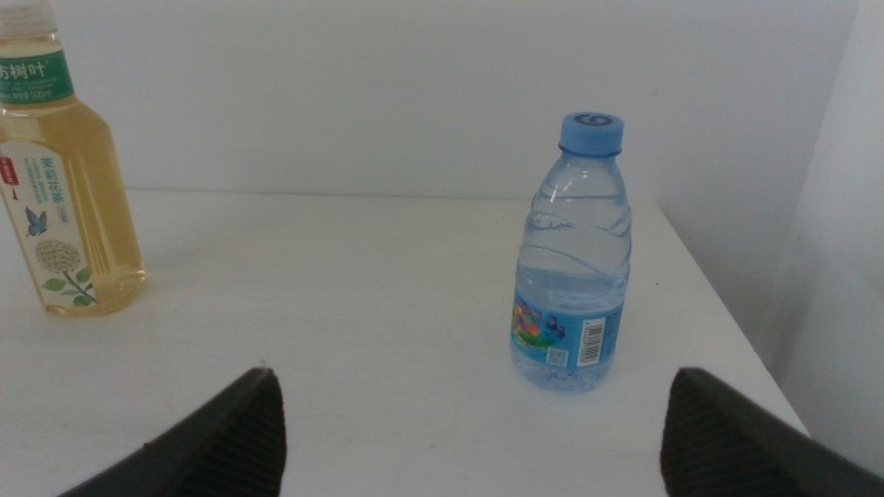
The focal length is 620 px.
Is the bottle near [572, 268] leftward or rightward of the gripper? right
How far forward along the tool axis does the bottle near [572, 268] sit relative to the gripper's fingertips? 21.6cm
